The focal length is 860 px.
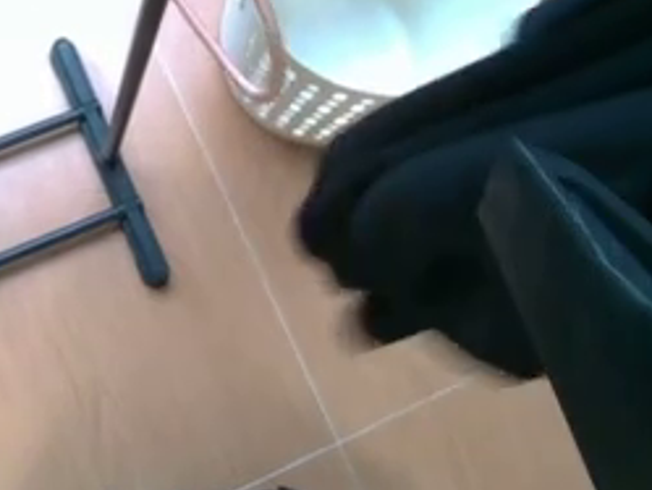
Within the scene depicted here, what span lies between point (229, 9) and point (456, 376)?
1.959ft

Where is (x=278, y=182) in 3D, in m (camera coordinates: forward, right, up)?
(1.181, -0.067, 0.086)

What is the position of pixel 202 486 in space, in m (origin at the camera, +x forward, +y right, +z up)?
(1.149, -0.166, -0.324)

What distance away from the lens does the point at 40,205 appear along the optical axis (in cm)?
108.0

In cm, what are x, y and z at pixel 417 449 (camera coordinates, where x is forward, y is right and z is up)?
(124.6, 11.8, -28.0)

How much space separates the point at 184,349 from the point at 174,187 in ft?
0.720

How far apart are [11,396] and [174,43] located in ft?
1.725

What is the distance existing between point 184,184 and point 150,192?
48 millimetres

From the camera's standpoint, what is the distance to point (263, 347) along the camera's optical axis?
1175mm

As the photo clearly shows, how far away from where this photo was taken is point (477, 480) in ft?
4.184

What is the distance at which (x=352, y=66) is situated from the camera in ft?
3.939

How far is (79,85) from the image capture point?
3.611 feet

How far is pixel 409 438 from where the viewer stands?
124.3cm

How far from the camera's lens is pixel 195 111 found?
3.760 feet

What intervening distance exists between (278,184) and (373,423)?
35.2 centimetres

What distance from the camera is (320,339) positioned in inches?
47.22

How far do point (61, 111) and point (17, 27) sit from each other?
0.128 metres

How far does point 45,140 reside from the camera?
1.091m
